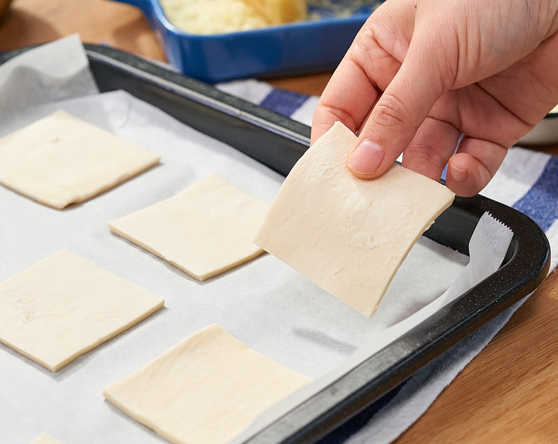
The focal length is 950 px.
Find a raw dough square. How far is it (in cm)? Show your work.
Pixel: (348, 221)
Edge pixels: (261, 227), (450, 203)
Apparent size = √((450 − 261)² + (227 − 203)²) = 191 px
Physical size ≈ 9.3 cm
Distance = focal length × physical size ÷ apparent size = 950 × 9.3 ÷ 191 = 46.3 cm
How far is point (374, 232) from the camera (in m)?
0.453
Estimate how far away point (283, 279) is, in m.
0.518
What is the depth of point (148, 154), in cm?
61.2
